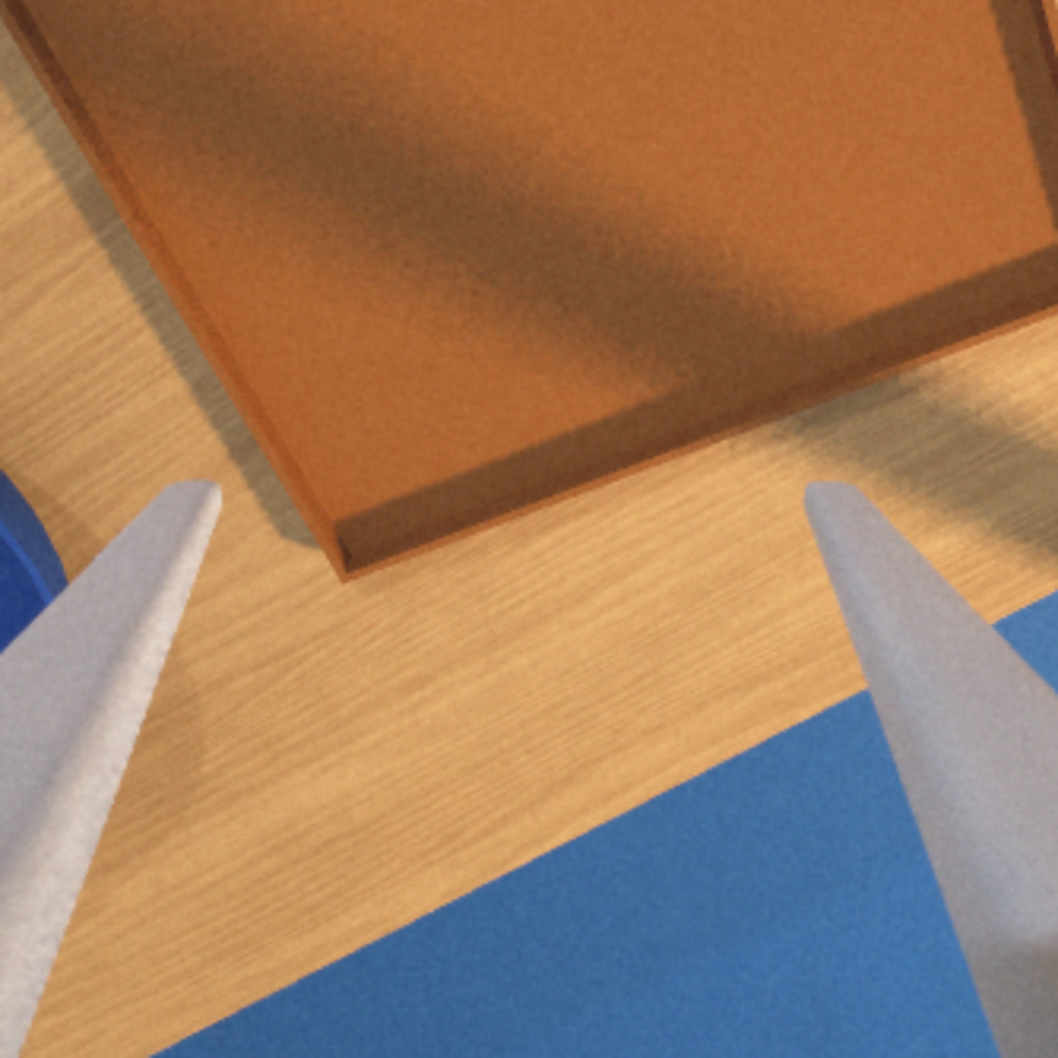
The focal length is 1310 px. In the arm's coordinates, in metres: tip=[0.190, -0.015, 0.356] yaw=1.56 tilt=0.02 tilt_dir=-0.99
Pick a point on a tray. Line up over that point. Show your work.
Tray: at (527, 23)
Where the gripper would land: (530, 43)
Error right in the image: about -0.001 m
Error up in the image: about 0.006 m
Image right, in the arm's axes = (cos(yaw), sin(yaw)) = (cos(1.56), sin(1.56)) = (0.011, 1.000)
Image up, in the arm's axes = (-sin(yaw), cos(yaw)) = (-1.000, 0.011)
Move = error right * image right + error up * image up = -0.001 * (0.011, 1.000) + 0.006 * (-1.000, 0.011) = (-0.006, -0.001) m
New position = tip + move = (0.190, -0.015) + (-0.006, -0.001) = (0.184, -0.016) m
Length of the move = sqrt((-0.006)^2 + (-0.001)^2) = 0.006 m
Already lined up (within 0.02 m)? 0.006 < 0.02, so yes
